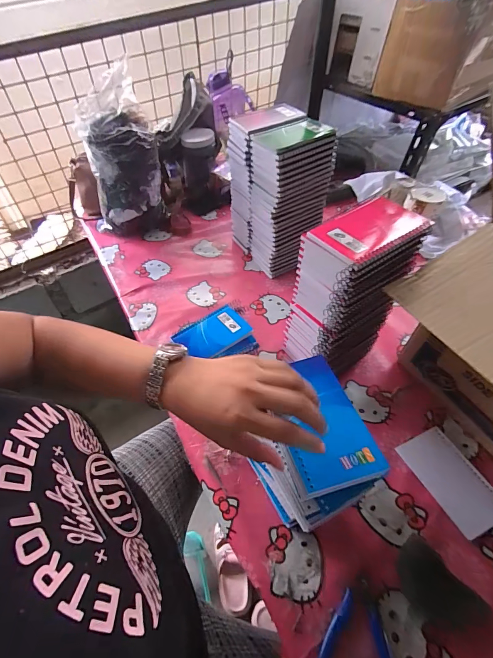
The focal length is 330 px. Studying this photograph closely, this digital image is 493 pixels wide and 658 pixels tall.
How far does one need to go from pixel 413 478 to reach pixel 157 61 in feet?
3.757

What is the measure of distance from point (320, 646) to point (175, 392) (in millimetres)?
355

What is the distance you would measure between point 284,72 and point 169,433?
121.0 cm

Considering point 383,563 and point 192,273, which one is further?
point 192,273

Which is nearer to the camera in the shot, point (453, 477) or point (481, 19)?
point (453, 477)

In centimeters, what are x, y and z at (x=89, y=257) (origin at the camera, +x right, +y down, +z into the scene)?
(-57.0, -25.4, 110.6)

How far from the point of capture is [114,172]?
2.427 feet

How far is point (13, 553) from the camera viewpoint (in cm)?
18.2

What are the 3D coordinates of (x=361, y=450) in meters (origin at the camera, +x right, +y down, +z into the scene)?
(0.103, 0.115, 0.328)

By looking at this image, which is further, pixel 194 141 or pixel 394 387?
pixel 194 141

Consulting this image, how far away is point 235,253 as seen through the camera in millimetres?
842

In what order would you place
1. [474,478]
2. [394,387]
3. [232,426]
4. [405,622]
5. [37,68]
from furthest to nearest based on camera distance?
[37,68] → [394,387] → [474,478] → [405,622] → [232,426]

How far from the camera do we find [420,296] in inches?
15.84

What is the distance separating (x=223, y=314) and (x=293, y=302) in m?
0.151

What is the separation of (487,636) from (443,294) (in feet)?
1.278

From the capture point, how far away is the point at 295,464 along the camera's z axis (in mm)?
316

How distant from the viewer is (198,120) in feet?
3.164

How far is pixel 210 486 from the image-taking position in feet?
1.636

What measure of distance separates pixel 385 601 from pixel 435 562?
8.3 centimetres

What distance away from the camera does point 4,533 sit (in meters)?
0.184

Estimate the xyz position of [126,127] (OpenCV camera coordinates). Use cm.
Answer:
(-27.6, -45.0, 70.1)

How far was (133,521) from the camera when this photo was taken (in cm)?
26.9

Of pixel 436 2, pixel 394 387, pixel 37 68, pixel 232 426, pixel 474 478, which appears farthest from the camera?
pixel 436 2
